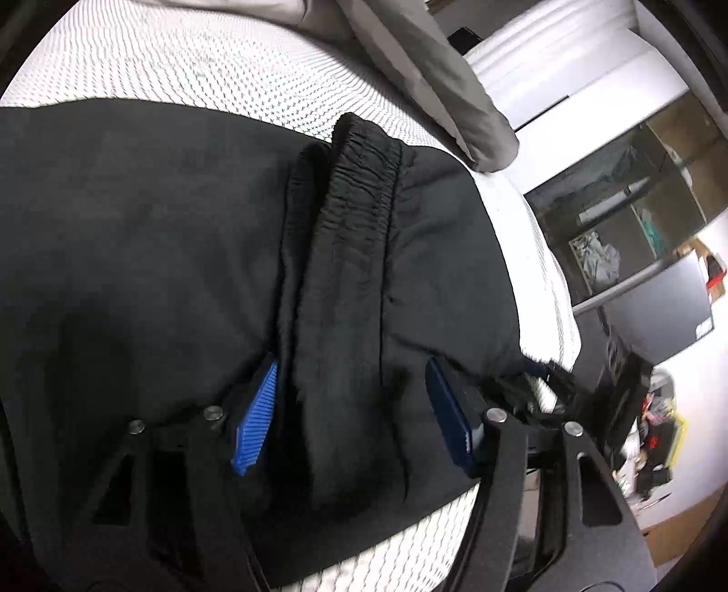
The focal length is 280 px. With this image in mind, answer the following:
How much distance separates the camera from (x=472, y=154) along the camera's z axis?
497 millimetres

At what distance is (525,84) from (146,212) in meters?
2.21

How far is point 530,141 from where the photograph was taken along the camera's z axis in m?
1.54

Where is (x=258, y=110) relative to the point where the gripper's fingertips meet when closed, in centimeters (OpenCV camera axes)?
(-8.8, -20.0, 6.9)

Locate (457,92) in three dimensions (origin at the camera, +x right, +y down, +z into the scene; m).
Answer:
(0.179, -0.368, 0.387)

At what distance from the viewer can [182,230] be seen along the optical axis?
0.11 meters

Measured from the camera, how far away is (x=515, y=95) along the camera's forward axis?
135.4cm

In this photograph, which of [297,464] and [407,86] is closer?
[297,464]

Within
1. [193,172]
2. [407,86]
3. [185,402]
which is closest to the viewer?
[185,402]

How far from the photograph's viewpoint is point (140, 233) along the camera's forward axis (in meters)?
0.10

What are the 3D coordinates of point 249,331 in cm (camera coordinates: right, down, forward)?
(-4.7, 1.5, 11.5)

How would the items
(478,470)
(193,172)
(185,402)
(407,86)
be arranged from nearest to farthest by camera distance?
(478,470) → (185,402) → (193,172) → (407,86)

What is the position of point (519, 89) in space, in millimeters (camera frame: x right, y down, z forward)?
(1112, -1423, 1307)

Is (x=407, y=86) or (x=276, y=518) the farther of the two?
(x=407, y=86)

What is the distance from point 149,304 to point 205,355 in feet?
0.11

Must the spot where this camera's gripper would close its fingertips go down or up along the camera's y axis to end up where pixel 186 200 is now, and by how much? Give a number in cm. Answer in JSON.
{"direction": "up", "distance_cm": 8.3}

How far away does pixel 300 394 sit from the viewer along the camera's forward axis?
0.356 feet

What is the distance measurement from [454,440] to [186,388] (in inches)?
3.88

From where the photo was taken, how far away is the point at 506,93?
136.0 cm

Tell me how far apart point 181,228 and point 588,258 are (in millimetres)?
2228

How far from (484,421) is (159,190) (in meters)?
0.17

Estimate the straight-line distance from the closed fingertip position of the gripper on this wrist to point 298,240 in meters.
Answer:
0.07

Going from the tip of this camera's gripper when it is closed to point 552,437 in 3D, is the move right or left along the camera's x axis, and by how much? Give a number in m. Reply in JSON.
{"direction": "right", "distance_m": 0.061}

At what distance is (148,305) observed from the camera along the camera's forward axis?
0.09 meters

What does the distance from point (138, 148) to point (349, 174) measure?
0.408ft

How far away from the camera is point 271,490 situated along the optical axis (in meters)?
0.09

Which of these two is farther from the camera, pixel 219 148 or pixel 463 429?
pixel 219 148
